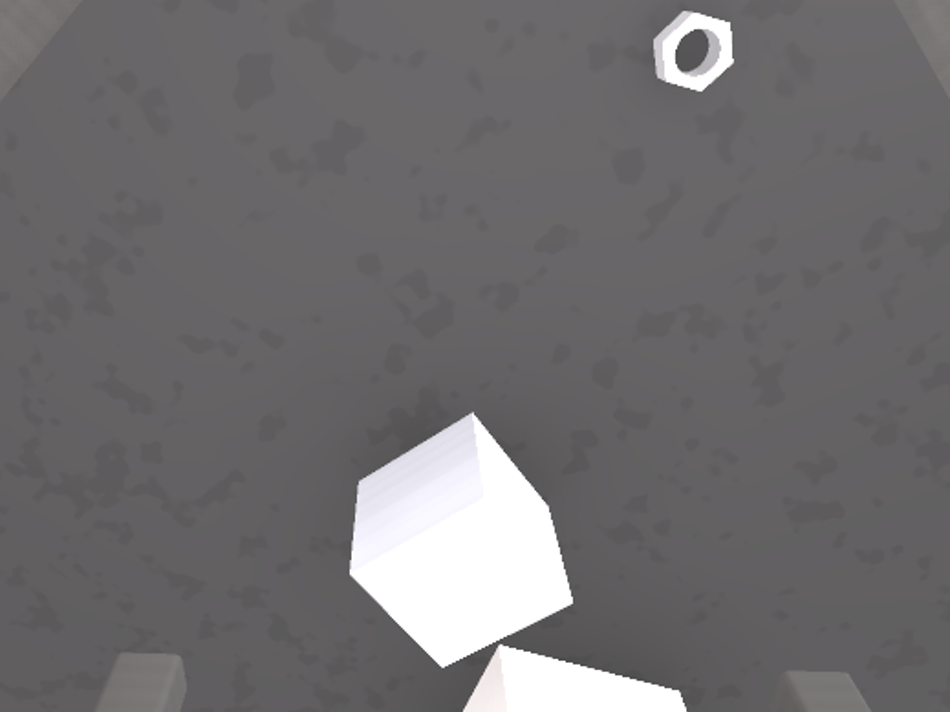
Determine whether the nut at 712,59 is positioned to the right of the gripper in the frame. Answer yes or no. Yes.
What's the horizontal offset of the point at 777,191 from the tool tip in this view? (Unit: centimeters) right by 5.0
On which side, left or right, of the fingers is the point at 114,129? left
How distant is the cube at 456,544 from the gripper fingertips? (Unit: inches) 1.0
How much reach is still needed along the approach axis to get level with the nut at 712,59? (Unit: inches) 2.0
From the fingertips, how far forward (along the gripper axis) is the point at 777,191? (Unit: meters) 0.053
